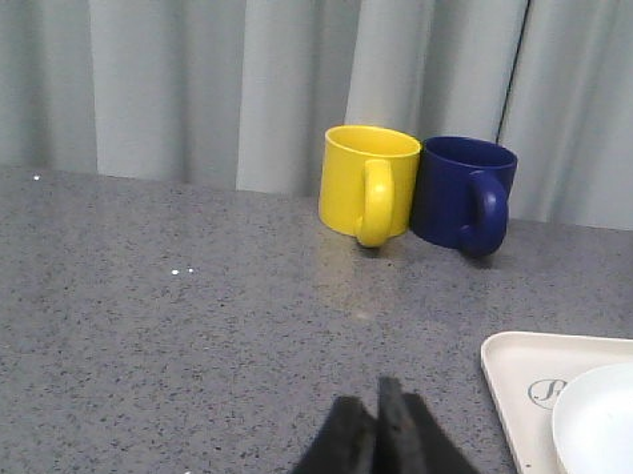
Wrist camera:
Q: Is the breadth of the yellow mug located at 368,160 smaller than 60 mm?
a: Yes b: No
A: b
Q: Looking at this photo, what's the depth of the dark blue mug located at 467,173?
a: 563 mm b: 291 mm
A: a
